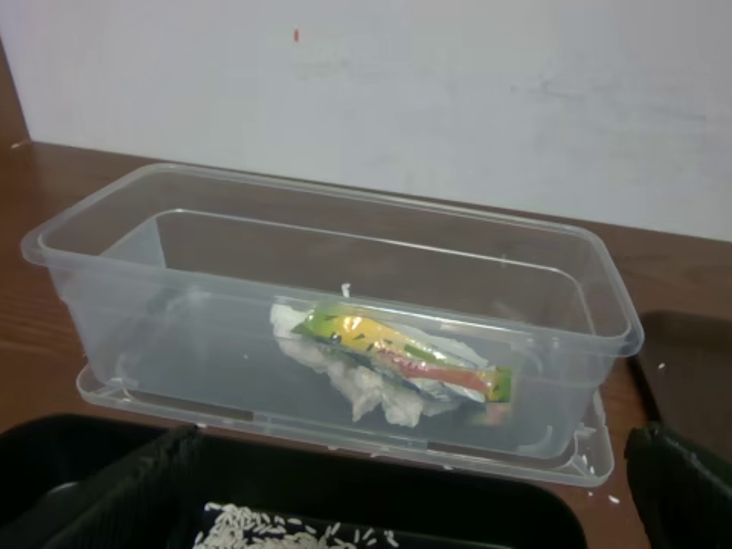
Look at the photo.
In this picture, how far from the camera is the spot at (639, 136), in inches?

From where the picture was taken, the spot at (639, 136) is about 21 in away.

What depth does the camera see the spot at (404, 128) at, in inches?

Measured from the camera, the spot at (404, 128) is 23 in away.

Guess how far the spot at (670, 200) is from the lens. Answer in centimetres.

The distance between the lens and the spot at (670, 200) is 56 cm.

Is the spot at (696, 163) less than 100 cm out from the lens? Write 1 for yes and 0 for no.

1

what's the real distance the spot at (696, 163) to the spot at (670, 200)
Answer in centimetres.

distance from the spot at (696, 163) to the spot at (670, 200) is roughly 5 cm

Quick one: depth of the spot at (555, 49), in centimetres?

The estimated depth of the spot at (555, 49) from the camera is 51 cm.

